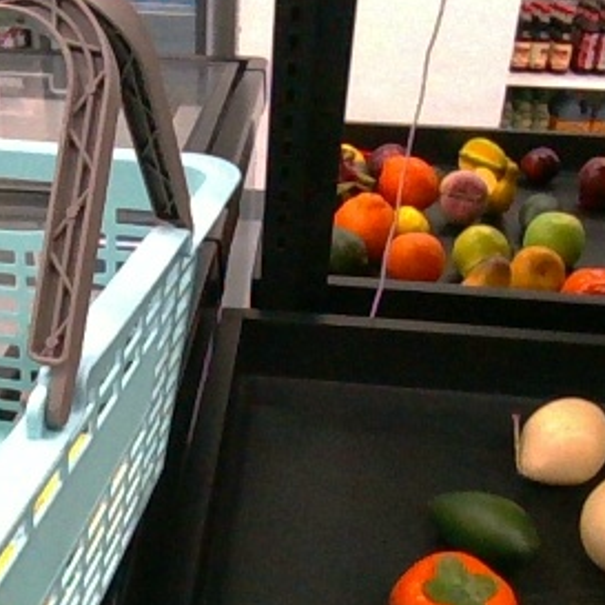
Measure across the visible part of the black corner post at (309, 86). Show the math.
Real span ≈ 7.3 cm
Endpoints: (272, 84), (347, 89)
Span in the image = √((347 - 272)² + (89 - 84)²) = 75 px
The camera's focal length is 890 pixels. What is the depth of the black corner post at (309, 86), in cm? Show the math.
Depth = focal length · real span / span in the image = 890 · 7.3 / 75 = 86.6 cm
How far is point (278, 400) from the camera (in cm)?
91.1
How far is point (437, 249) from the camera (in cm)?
111.8
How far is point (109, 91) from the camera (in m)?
0.24
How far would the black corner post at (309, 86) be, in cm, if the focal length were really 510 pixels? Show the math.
Depth = focal length · real span / span in the image = 510 · 7.3 / 75 = 49.6 cm
